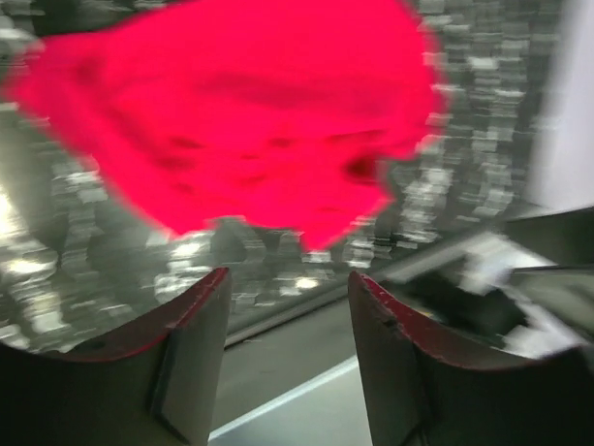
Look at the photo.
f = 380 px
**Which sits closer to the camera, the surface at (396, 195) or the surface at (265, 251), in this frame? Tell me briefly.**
Looks like the surface at (265, 251).

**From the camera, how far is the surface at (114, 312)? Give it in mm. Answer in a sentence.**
The surface at (114, 312) sits about 362 mm away.

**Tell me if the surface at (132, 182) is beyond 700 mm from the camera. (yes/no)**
no

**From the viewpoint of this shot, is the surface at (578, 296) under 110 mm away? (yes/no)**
no

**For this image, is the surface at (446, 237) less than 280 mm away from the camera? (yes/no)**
no

